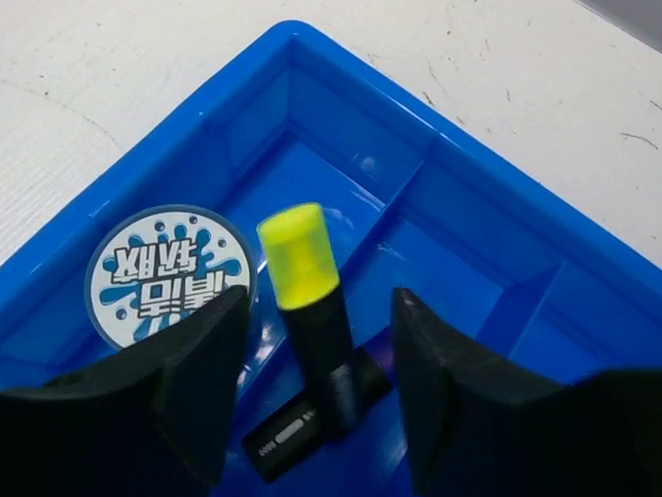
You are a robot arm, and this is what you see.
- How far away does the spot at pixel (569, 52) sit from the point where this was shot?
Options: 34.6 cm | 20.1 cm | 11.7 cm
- 34.6 cm
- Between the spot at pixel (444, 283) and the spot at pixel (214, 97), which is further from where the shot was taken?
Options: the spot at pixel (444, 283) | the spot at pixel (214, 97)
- the spot at pixel (444, 283)
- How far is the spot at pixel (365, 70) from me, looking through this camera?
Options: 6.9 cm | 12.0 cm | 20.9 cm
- 20.9 cm
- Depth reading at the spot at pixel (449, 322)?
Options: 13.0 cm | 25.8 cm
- 25.8 cm
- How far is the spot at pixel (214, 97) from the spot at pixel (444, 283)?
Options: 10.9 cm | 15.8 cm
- 15.8 cm
